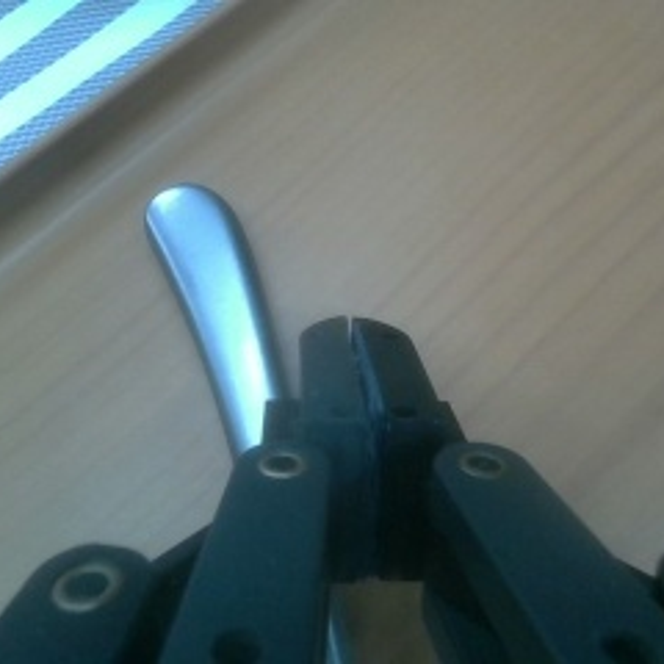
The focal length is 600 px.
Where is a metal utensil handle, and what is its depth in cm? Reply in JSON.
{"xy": [208, 278], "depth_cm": 12.0}
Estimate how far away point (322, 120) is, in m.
0.139
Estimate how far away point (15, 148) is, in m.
0.143
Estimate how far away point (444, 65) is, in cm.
14.5
